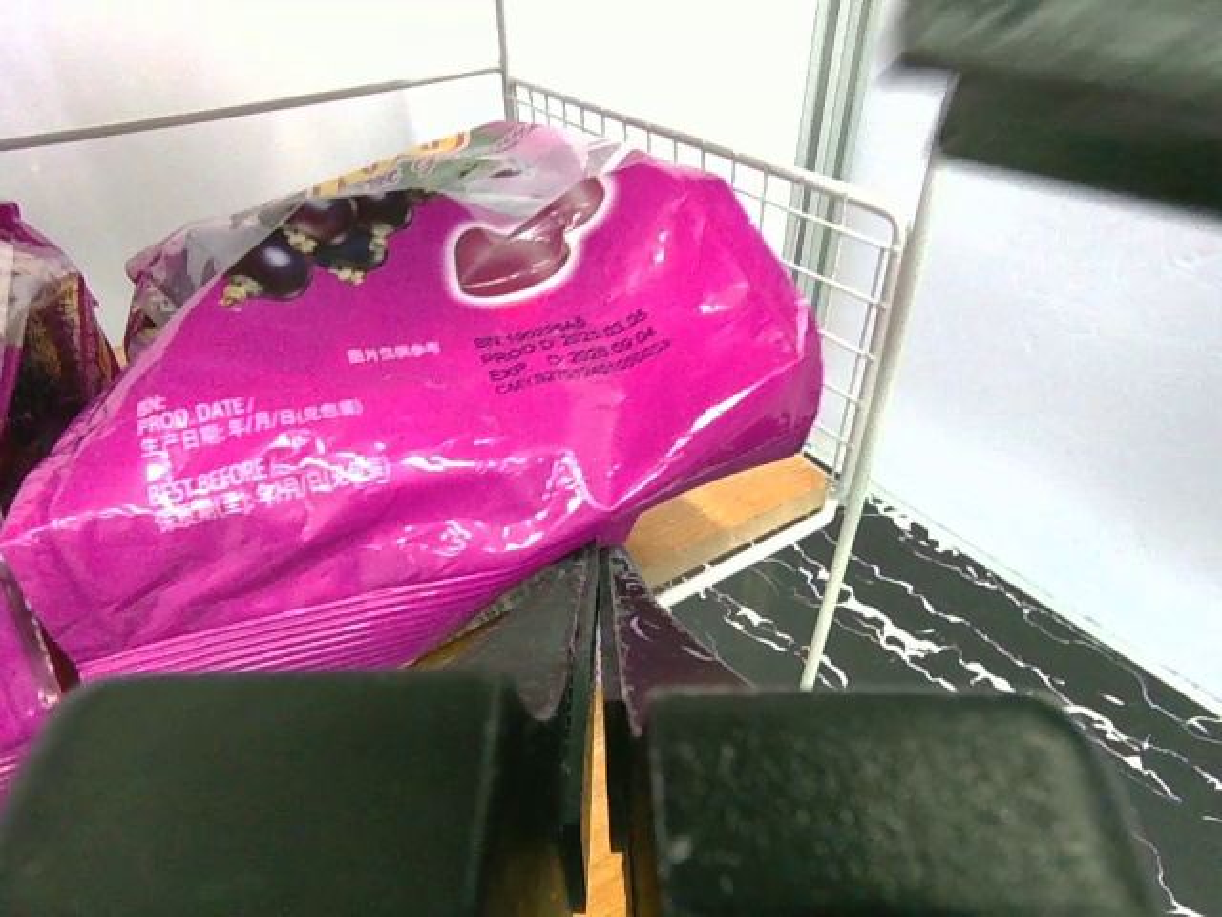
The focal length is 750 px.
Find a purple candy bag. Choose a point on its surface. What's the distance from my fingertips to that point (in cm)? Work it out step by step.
Where the fingertips would meet: pixel (604, 562), depth: about 14.9 cm
Purple candy bag: pixel (422, 373), depth: about 12.2 cm
Forward = object depth - fingertip depth = 12.2 - 14.9 = -2.7 cm
Right of the fingertips: about -2.9 cm
Down from the fingertips: about -3.4 cm
Distance = sqrt(forward^2 + right^2 + down^2) = sqrt((-2.7)^2 + (-2.9)^2 + (-3.4)^2) = 5.2 cm
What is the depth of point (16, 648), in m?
0.101
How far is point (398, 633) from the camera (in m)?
0.115
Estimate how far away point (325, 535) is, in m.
0.106
